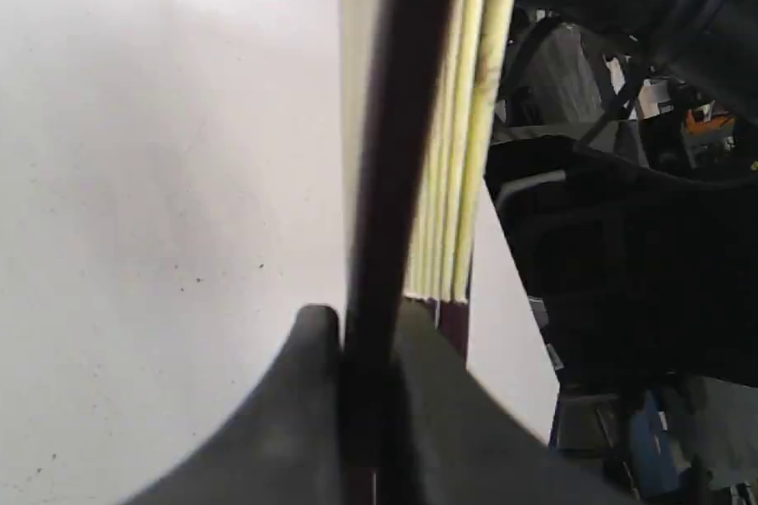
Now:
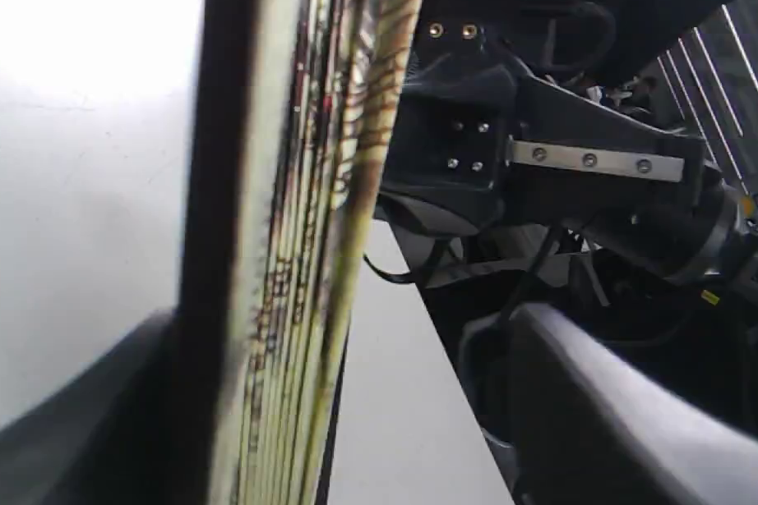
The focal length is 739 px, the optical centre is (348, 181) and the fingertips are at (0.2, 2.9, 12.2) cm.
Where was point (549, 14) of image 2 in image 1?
out of view
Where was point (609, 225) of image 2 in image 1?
[702, 57]
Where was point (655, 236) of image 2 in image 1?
[750, 72]
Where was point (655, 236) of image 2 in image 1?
[750, 71]
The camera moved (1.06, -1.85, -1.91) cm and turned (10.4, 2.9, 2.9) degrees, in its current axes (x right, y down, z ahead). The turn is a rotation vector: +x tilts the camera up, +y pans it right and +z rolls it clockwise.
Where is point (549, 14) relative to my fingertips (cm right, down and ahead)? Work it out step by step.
Match in image 1: out of view, so can't triangulate
Depth by eye ~ 26.1 cm
Right of the camera = (x - centre x) * depth / focal length = (549 - 348) * 26.1 / 739 = 7.1 cm
Down from the camera = (y - centre y) * depth / focal length = (14 - 181) * 26.1 / 739 = -5.9 cm
Offset = (right, down, depth) - fingertips = (7.1, -5.9, 26.1) - (0.2, 2.9, 12.2) = (6.9, -8.8, 13.9) cm
Between the fingers? no
